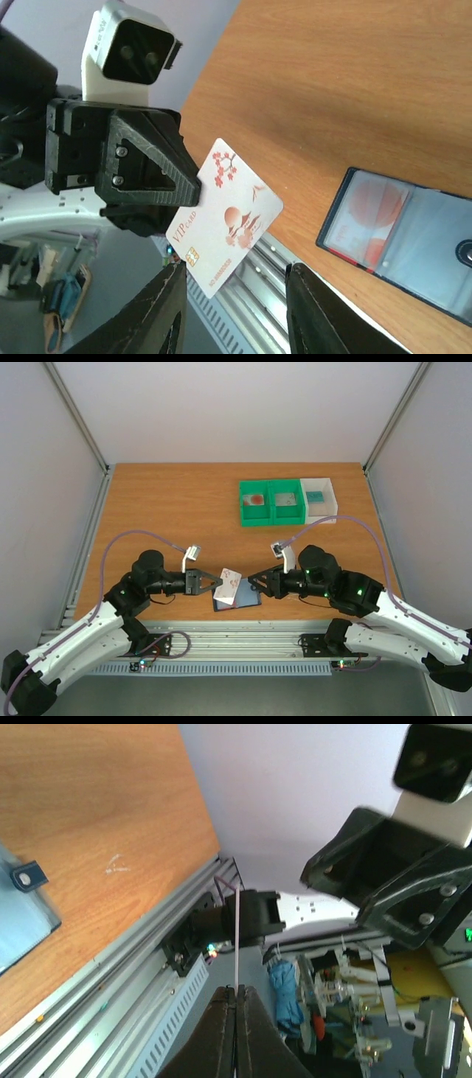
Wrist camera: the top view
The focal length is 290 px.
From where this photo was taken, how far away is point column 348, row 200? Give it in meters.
0.33m.
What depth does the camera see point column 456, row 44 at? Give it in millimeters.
312mm.
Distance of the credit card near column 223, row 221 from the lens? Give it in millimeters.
161mm.
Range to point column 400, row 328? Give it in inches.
10in.
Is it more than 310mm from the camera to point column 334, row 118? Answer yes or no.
Yes.
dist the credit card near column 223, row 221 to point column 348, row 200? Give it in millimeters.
215mm.
